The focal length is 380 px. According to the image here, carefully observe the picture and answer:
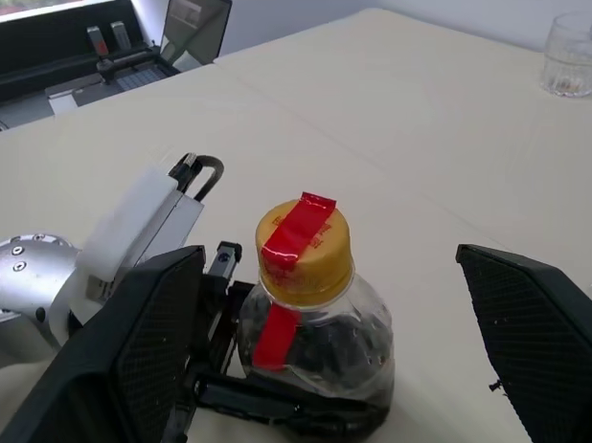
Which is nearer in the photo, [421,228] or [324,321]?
[324,321]

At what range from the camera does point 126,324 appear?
62 millimetres

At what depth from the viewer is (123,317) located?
64mm

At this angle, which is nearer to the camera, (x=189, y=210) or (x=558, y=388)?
(x=558, y=388)

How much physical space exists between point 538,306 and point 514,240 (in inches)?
11.36

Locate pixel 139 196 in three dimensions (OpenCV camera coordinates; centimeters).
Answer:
(-6.1, -1.0, 14.7)

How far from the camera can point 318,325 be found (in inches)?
5.22

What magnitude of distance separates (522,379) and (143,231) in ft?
0.42

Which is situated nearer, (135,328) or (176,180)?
(135,328)

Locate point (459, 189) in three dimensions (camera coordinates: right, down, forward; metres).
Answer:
(0.163, -0.032, 0.378)

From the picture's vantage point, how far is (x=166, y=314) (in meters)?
0.07

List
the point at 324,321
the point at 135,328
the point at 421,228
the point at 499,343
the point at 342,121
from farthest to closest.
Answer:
the point at 342,121 → the point at 421,228 → the point at 324,321 → the point at 499,343 → the point at 135,328

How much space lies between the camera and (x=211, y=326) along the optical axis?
163mm

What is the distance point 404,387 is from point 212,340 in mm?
140

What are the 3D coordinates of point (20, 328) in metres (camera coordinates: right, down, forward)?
(-0.120, 0.047, 0.163)

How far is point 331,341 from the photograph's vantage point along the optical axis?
0.452ft

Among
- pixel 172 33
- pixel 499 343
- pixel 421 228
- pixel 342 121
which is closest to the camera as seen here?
pixel 499 343

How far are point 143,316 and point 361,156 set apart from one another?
394mm

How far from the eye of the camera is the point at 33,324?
161 mm

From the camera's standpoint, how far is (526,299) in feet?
0.24

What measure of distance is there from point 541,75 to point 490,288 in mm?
559

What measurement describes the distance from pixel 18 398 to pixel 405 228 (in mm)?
324

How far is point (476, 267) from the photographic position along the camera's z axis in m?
0.10
